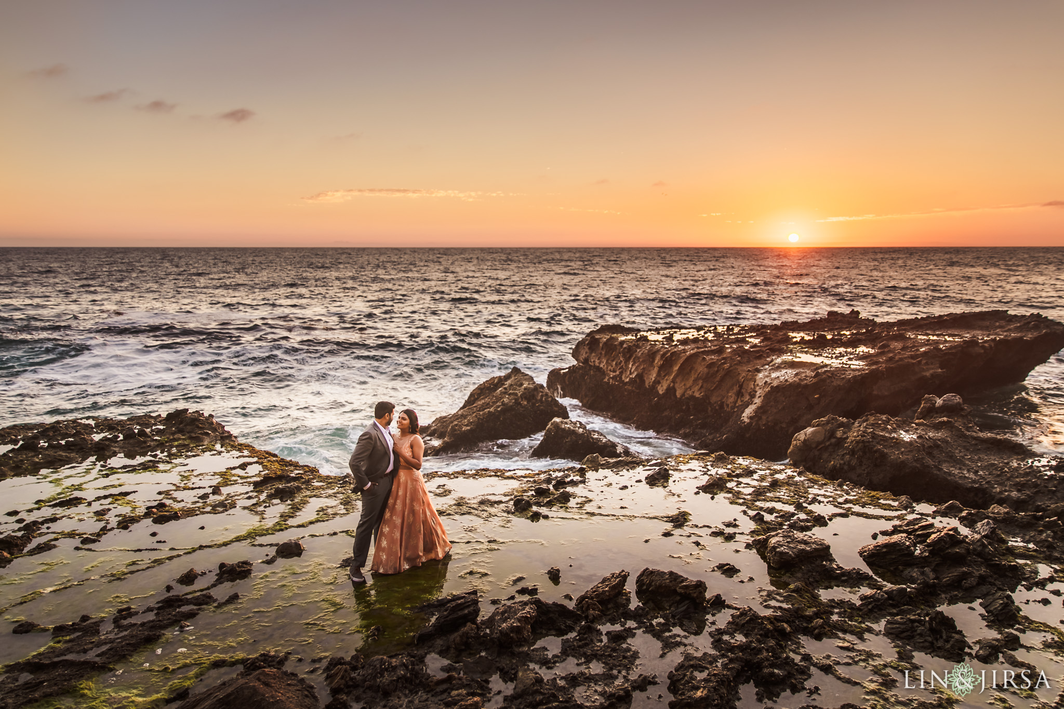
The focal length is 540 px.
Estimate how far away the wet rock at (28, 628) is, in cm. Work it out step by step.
Endpoints: (12, 632), (48, 627)
Physical span ≈ 39.7 cm
Apparent span = √((48 − 12)² + (632 − 627)²) = 36 px
Distance = focal length × physical span ÷ apparent span = 540 × 39.7 ÷ 36 = 595.5 cm
